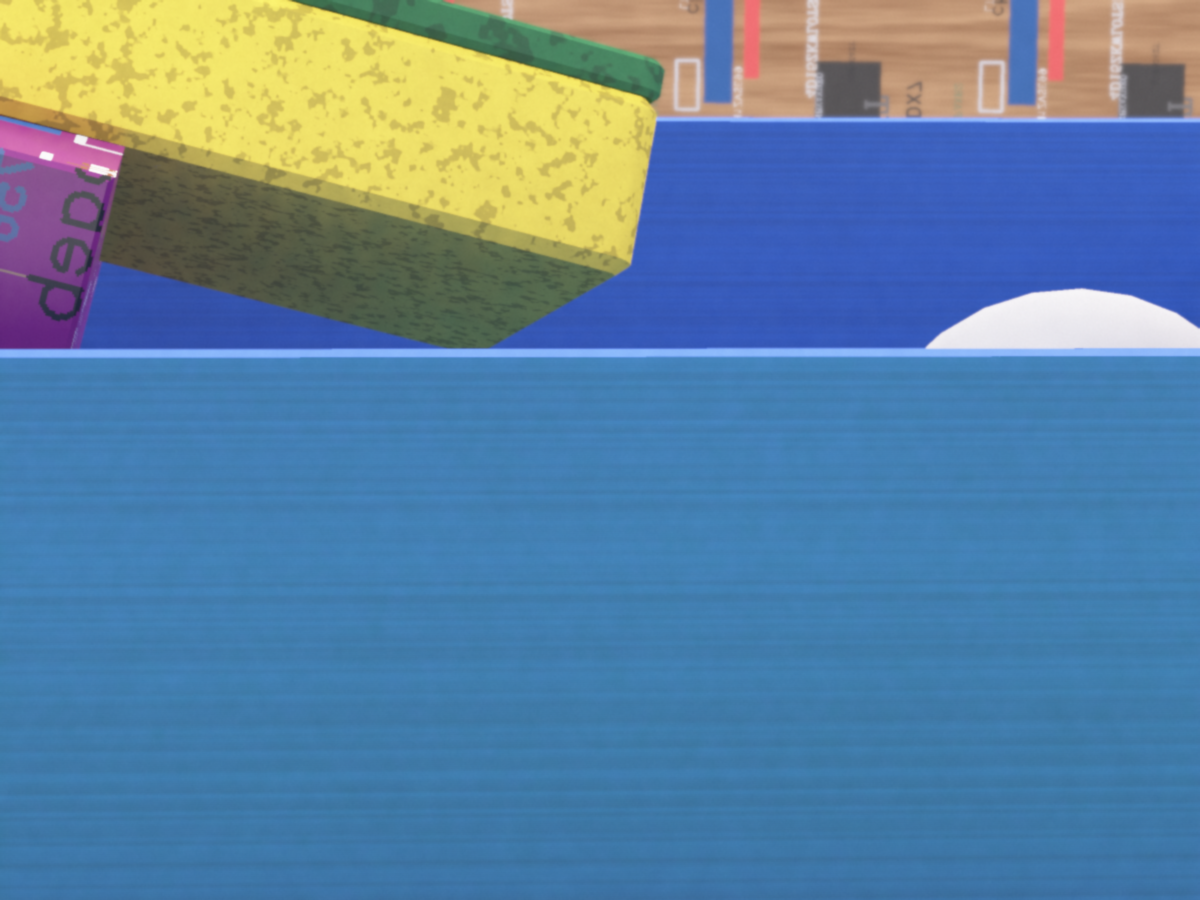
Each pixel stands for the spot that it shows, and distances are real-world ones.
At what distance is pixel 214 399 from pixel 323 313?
16.1 cm

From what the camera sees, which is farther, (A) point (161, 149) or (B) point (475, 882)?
(A) point (161, 149)

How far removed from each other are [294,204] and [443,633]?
0.11m

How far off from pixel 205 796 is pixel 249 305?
0.29m

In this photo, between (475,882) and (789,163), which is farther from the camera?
(789,163)

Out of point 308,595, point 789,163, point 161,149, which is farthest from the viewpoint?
point 789,163

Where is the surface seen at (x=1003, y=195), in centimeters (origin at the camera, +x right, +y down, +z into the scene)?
(7.7, -4.8, 88.0)

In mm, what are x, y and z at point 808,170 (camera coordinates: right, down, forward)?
(39, -53, 876)

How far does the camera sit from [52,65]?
65.9 cm

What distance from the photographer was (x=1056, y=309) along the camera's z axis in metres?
0.68

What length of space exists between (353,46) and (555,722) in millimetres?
130

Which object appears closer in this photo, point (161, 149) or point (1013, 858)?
point (1013, 858)

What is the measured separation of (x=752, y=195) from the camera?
34.51 inches

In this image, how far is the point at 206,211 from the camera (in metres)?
0.69

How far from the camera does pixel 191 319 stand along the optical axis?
0.87 m

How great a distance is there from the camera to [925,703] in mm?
593

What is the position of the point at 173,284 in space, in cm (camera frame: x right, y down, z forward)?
(-8.0, -3.1, 87.2)

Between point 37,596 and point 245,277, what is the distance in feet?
0.49

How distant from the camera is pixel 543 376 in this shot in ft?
1.91

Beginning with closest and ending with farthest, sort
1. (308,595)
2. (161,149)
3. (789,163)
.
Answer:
1. (308,595)
2. (161,149)
3. (789,163)

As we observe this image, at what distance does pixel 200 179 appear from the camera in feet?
2.21

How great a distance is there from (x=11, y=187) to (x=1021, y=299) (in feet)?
0.51

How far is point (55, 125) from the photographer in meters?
0.66
